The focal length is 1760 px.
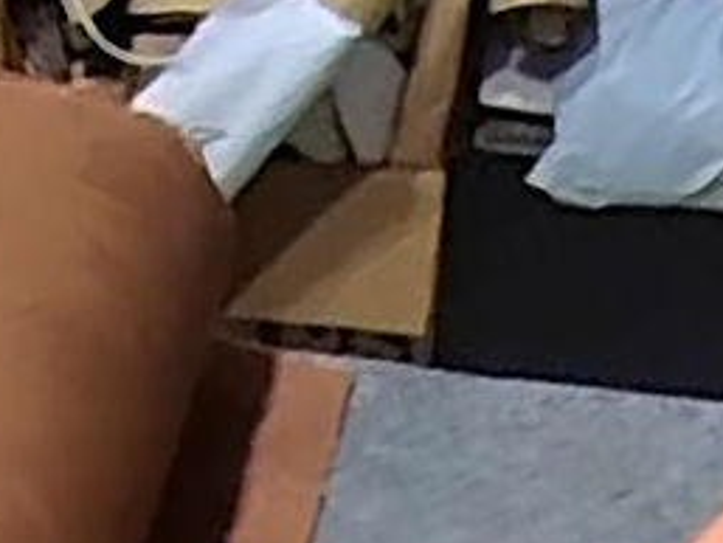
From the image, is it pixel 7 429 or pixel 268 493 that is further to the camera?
pixel 268 493

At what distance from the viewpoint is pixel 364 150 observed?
1.569 m

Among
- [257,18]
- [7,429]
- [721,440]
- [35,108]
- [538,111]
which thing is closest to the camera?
[7,429]

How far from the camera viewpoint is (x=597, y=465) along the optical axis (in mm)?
694

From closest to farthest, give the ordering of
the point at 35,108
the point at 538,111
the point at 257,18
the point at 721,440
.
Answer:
the point at 35,108 → the point at 721,440 → the point at 257,18 → the point at 538,111

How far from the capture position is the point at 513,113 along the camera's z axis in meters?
1.602

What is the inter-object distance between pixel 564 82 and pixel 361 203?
0.212 m

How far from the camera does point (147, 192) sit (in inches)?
25.72

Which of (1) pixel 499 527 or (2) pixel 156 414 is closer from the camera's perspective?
(2) pixel 156 414

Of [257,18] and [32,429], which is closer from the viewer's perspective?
[32,429]

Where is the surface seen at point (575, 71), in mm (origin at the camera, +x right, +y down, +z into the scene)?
(189, -176, 1556)

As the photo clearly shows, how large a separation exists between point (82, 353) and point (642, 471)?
241 mm

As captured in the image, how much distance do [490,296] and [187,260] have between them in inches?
34.57

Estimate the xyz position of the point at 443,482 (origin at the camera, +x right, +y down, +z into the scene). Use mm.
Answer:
(32, 82, 686)

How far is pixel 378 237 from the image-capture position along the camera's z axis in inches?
64.89

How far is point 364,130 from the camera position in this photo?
1.546 metres

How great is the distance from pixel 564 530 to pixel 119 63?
0.925 meters

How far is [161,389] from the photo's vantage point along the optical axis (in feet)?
1.999

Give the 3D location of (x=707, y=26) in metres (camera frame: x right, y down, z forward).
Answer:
(0.301, -0.213, 1.530)

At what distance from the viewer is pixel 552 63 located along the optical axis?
5.114ft

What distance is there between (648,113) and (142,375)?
1008 mm

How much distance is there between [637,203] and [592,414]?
86.1 cm

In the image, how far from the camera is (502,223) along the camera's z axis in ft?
5.105
